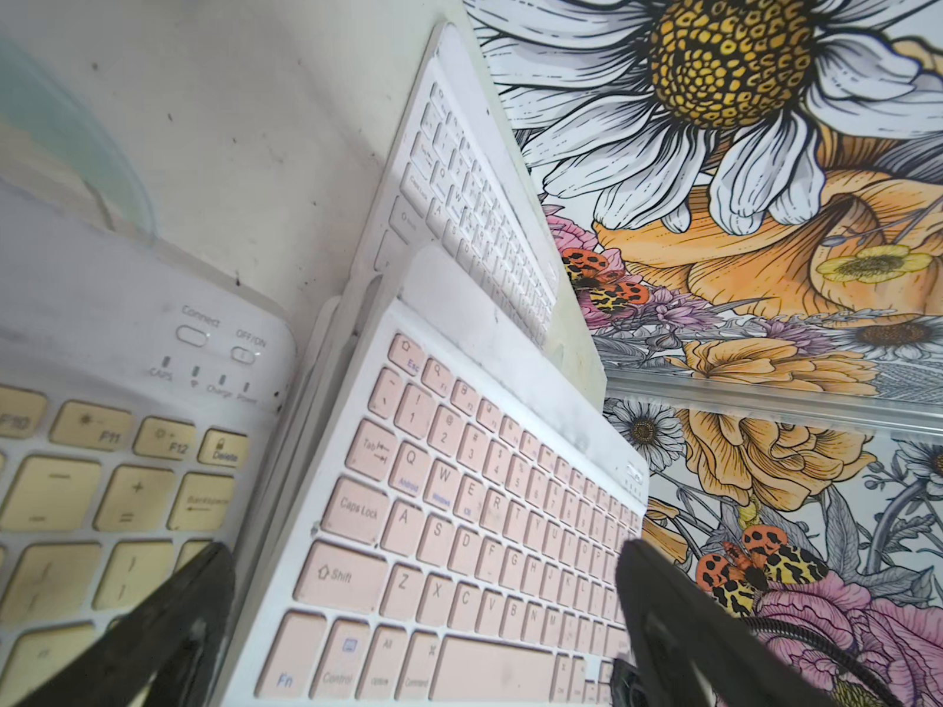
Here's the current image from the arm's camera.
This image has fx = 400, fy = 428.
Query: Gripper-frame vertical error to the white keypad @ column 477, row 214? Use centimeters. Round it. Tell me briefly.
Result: It's 4 cm up.
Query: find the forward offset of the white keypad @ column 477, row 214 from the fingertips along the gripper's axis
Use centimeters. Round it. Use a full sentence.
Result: Along the gripper's pointing direction, the white keypad @ column 477, row 214 lies ahead of the fingertips by 18 cm.
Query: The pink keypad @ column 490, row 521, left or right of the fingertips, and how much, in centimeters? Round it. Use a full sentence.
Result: The lateral move that lines the hand up with the pink keypad @ column 490, row 521 is 3 cm to the right.
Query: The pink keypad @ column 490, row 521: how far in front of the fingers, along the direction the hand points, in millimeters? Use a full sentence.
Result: For the fingertips to be even with the pink keypad @ column 490, row 521, the arm must advance 67 mm.
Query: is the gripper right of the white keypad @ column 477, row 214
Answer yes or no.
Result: no
